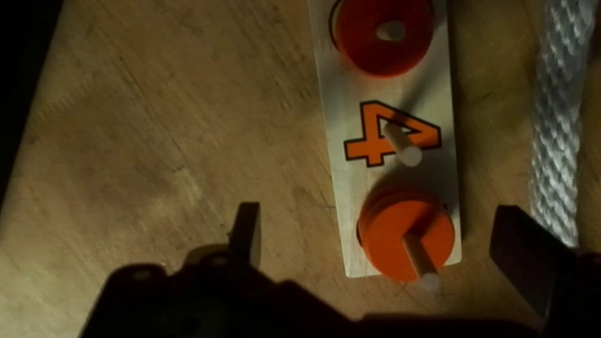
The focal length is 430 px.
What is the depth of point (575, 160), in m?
0.181
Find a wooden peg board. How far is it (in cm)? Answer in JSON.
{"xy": [414, 94], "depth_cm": 17.5}
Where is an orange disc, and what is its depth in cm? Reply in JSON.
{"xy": [382, 2], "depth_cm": 15.6}
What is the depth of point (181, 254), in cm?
20.9
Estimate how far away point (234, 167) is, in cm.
19.7
